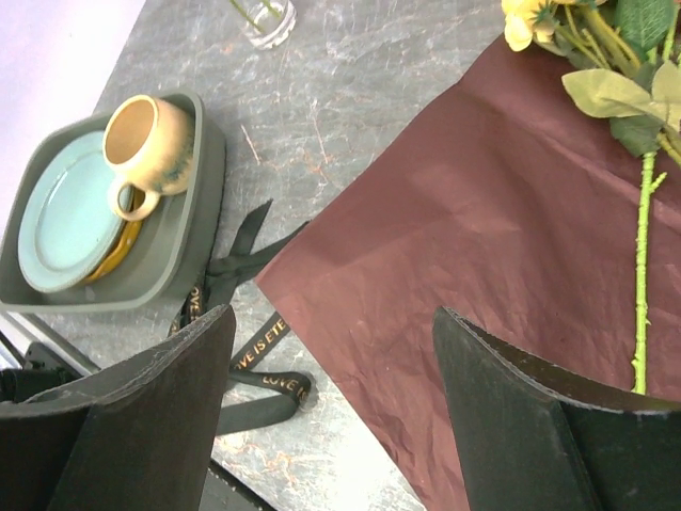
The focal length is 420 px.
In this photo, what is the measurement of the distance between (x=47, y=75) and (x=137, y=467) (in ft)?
2.678

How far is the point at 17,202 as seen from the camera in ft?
1.894

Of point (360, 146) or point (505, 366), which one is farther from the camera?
point (360, 146)

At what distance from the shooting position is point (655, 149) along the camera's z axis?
0.920 ft

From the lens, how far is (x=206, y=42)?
58.3 cm

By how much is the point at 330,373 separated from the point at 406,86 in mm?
279

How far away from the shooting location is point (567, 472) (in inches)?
2.50

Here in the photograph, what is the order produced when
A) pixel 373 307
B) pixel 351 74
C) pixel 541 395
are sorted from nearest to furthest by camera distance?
pixel 541 395 < pixel 373 307 < pixel 351 74

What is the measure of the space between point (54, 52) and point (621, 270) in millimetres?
841

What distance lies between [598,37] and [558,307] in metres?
0.197

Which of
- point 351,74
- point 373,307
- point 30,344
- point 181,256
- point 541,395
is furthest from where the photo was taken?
point 30,344

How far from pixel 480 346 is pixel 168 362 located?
0.074 metres

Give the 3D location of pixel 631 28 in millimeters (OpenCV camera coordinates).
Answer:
(205, -160, 293)

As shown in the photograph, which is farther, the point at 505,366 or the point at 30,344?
the point at 30,344

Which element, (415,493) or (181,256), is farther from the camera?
(181,256)

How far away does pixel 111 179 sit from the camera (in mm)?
528

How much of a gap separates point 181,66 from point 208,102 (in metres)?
0.105

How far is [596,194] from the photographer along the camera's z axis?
11.80 inches

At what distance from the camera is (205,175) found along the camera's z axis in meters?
0.438

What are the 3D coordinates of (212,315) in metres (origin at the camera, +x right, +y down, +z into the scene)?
(-0.041, 0.019, 0.132)

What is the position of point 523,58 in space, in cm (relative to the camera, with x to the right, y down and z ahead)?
(15.5, -16.7, 35.2)

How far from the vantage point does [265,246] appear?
432mm

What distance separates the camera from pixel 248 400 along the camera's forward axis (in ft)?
1.280
